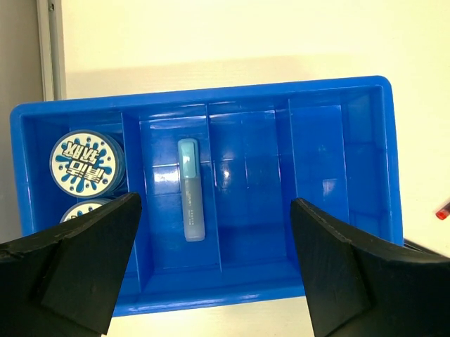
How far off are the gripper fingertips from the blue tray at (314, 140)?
9 inches
